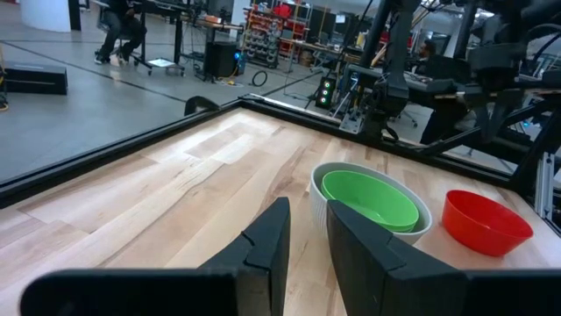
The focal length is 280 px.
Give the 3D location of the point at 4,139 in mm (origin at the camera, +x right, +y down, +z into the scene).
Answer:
(-1836, -149, 1856)

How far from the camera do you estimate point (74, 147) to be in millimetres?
1917

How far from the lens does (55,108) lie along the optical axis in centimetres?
236.0

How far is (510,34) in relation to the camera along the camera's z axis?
1.337ft

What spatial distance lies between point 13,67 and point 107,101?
2.462ft

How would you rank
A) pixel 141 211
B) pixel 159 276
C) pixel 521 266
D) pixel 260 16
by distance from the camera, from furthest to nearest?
1. pixel 260 16
2. pixel 521 266
3. pixel 141 211
4. pixel 159 276

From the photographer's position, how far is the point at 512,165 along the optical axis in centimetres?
83.6

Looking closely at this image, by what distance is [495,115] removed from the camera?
1.470 feet

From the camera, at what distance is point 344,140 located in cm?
77.7

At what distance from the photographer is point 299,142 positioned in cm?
68.8

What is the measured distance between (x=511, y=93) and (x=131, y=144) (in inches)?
24.05

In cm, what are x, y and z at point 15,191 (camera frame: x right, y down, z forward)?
(-30.9, 3.5, 32.5)

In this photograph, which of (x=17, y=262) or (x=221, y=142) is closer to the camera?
(x=17, y=262)

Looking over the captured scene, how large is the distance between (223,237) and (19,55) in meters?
4.382

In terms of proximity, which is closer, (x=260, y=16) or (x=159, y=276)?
(x=159, y=276)

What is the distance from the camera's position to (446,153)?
81.2 cm

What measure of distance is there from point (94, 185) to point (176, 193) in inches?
4.22
